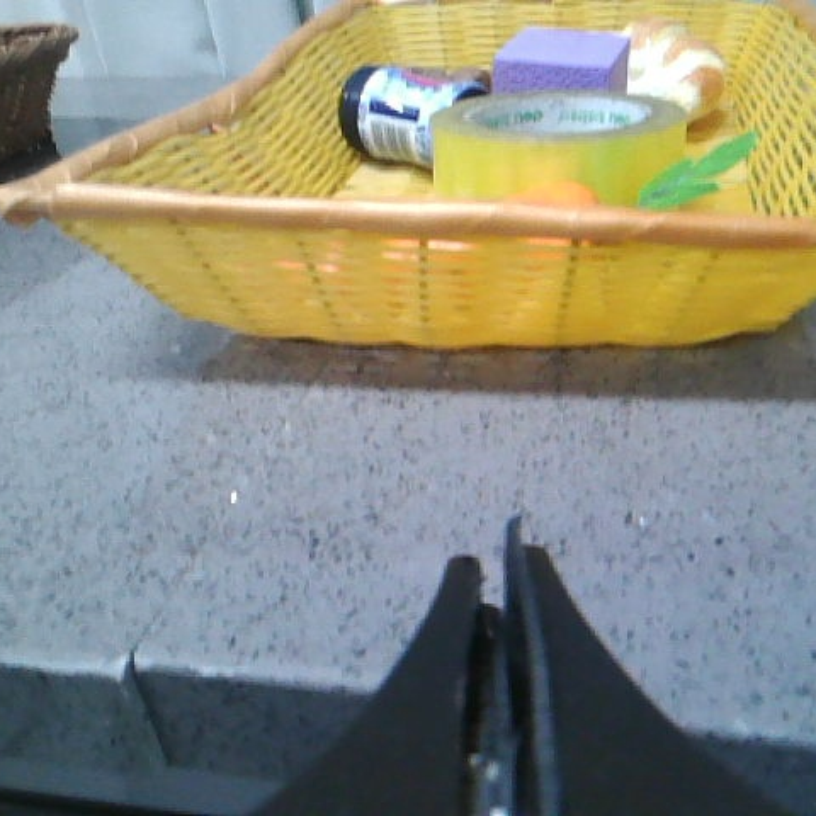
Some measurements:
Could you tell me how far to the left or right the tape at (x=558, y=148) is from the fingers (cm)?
The lateral shift required before the jaws line up with the tape at (x=558, y=148) is 2.4cm to the right.
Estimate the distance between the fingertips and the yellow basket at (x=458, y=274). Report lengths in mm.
The separation between the fingertips and the yellow basket at (x=458, y=274) measures 177mm.
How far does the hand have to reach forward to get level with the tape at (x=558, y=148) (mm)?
The tape at (x=558, y=148) lies ahead of the gripper tips, along the gripper axis, by 239mm.
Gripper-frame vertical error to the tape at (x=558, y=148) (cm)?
The TCP, moving up or down in gripper coordinates to center on the tape at (x=558, y=148), needs to go 4.4cm up.
